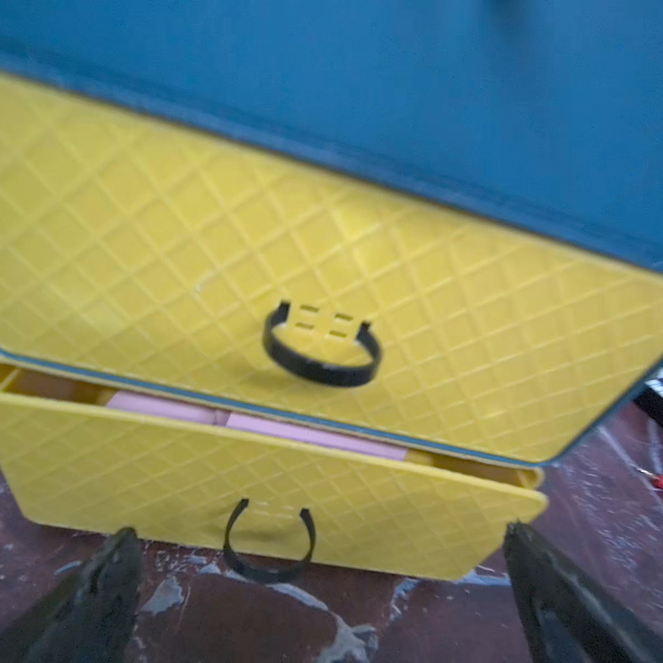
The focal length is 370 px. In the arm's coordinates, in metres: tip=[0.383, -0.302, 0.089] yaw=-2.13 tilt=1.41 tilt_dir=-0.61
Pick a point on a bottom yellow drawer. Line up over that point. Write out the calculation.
Bottom yellow drawer: at (196, 493)
Going straight down, the gripper lands at: (260, 643)
Gap right in the image ≈ -0.035 m
Gap up in the image ≈ 0.025 m
Image right, in the arm's axes = (cos(yaw), sin(yaw)) = (cos(-2.13), sin(-2.13)) = (-0.531, -0.848)
Image up, in the arm's axes = (-sin(yaw), cos(yaw)) = (0.848, -0.531)
Move = gap right × image right + gap up × image up = -0.035 × (-0.531, -0.848) + 0.025 × (0.848, -0.531) = (0.040, 0.016) m
Goal = tip + move = (0.383, -0.302) + (0.040, 0.016) = (0.423, -0.286) m
Distance to move = √(0.040² + 0.016²) = 0.043 m
Lined up already (within 0.02 m)? 0.043 ≥ 0.02, so no
